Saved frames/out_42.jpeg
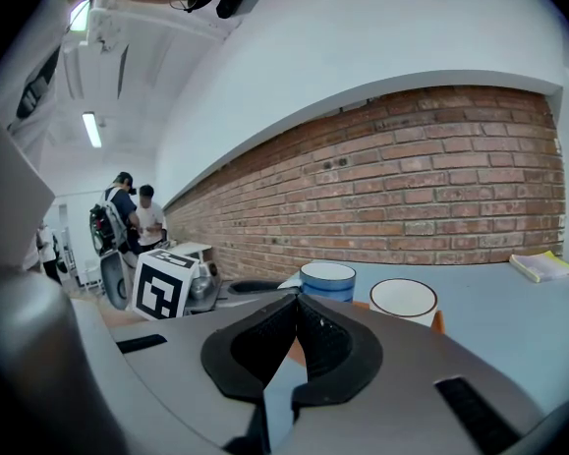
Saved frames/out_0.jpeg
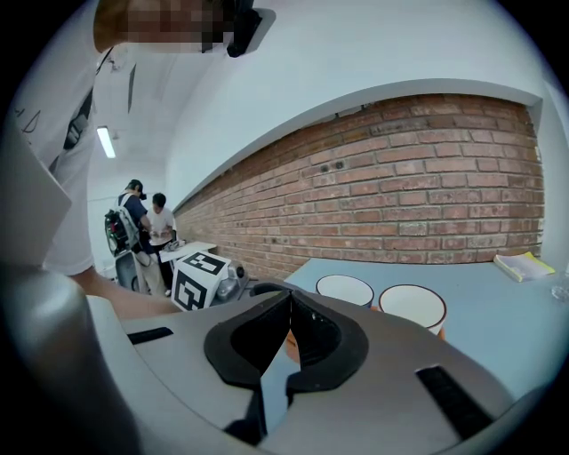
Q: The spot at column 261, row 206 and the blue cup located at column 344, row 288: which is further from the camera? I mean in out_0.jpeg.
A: The spot at column 261, row 206.
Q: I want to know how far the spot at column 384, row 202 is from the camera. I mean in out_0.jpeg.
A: ~46.0 centimeters.
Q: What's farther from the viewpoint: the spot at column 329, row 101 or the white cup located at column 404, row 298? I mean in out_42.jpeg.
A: The spot at column 329, row 101.
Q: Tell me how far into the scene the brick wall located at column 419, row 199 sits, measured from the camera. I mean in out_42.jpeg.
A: ~40.1 centimeters.
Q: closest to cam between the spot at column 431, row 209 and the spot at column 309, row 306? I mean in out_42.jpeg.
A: The spot at column 309, row 306.
